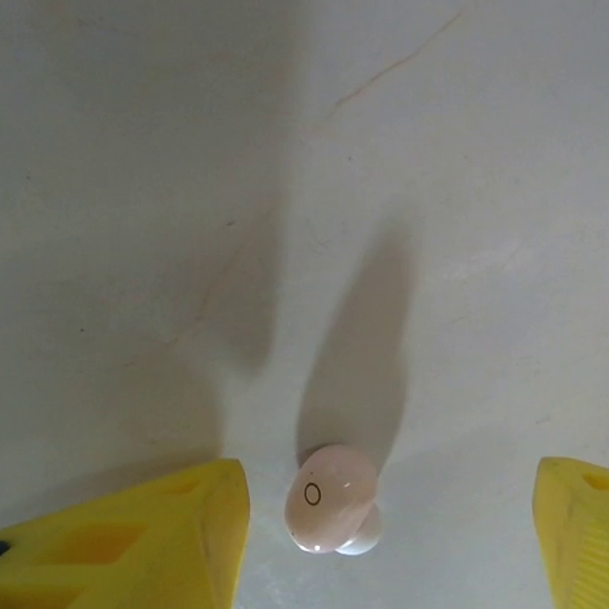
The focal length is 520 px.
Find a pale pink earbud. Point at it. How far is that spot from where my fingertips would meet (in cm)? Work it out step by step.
Where the fingertips would meet: pixel (390, 485), depth ≈ 9.4 cm
Pale pink earbud: pixel (333, 516), depth ≈ 9.6 cm
Ahead = object depth − fingertip depth = 9.6 − 9.4 = 0.2 cm
Right of the fingertips ≈ -1.1 cm
Down from the fingertips ≈ 0.7 cm
Straight-line distance = √(ahead² + right² + down²) = √(0.2² + (-1.1)² + 0.7²) = 1.3 cm
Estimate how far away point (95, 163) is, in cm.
7.2
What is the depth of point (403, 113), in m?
0.08
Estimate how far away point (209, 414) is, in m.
0.09
